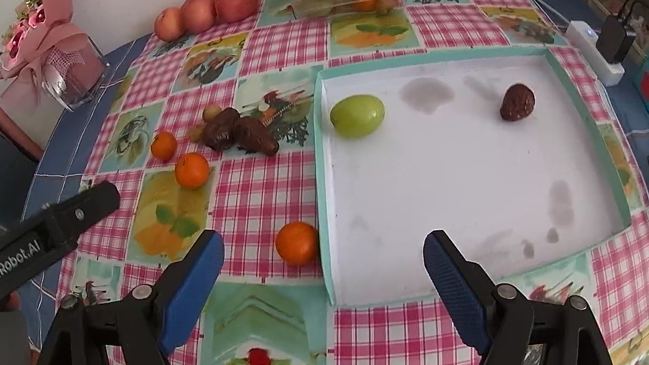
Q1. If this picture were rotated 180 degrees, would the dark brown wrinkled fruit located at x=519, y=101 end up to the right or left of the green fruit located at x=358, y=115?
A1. left

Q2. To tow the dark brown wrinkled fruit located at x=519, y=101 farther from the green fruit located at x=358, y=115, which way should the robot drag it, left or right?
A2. right

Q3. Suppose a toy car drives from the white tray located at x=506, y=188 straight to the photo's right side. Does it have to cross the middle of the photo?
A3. no

